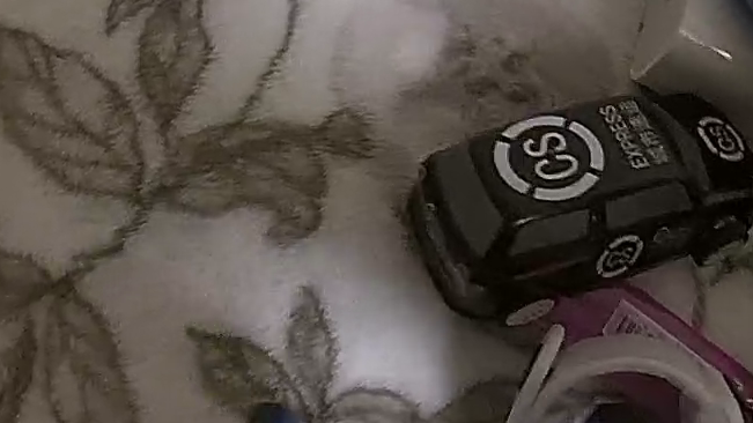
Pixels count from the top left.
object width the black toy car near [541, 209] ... 3.3 cm.
